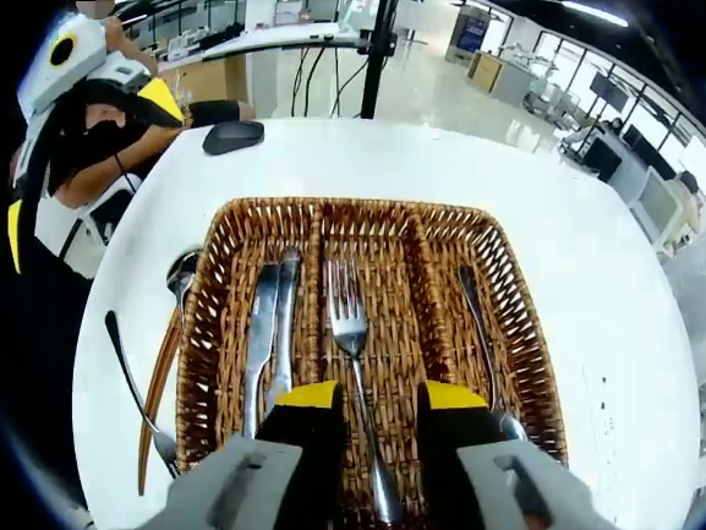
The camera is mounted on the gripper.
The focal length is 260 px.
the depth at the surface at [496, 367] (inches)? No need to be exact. About 7 in from the camera.
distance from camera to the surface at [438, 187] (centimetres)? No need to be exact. 31 cm.
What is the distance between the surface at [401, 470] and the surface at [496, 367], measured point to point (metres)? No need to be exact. roughly 0.11 m
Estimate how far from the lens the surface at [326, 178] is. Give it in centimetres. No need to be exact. Roughly 30 cm.
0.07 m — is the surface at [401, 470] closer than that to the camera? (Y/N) N
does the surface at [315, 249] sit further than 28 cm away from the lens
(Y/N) N
